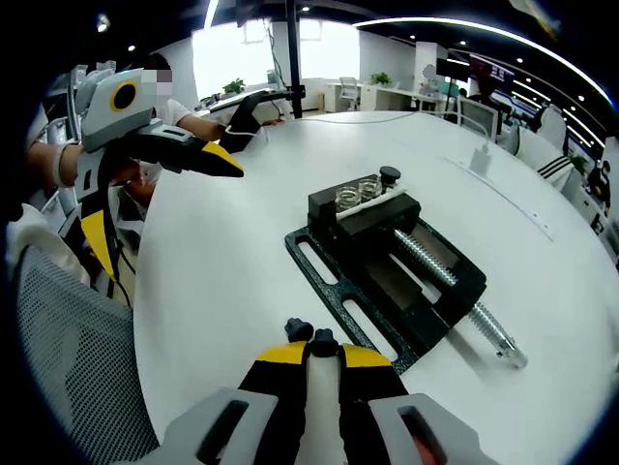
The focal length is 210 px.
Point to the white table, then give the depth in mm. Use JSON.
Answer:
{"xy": [232, 262], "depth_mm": 182}

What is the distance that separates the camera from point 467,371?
10.1 cm

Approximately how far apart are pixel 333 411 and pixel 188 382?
0.106 metres

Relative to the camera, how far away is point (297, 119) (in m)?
0.579

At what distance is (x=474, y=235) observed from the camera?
0.196 meters

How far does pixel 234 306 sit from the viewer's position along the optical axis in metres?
0.150

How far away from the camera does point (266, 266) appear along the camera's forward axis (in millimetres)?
177

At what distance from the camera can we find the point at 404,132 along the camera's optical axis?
477 mm

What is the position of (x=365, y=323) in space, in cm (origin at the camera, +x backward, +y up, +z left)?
(-13.8, -5.6, -3.3)

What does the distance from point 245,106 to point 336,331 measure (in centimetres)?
43.8

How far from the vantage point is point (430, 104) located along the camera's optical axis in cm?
254.7

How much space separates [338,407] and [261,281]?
0.379ft

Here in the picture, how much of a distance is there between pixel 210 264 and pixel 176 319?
64mm

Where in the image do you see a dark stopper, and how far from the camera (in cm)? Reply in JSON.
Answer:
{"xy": [323, 339], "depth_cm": 11.8}

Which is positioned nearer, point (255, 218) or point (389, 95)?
point (255, 218)

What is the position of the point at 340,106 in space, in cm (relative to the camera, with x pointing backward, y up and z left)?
(-363.5, 296.0, -45.2)

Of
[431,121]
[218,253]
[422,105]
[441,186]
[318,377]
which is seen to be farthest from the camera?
[422,105]

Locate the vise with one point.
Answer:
(416, 276)

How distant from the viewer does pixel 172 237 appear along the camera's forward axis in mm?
210

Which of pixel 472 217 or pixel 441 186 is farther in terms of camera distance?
pixel 441 186
